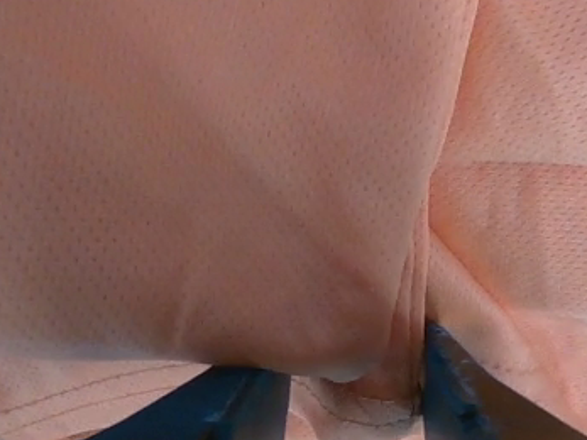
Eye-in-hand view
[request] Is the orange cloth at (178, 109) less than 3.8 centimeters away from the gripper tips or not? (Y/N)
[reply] N.
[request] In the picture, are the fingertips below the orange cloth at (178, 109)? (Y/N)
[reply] Y.
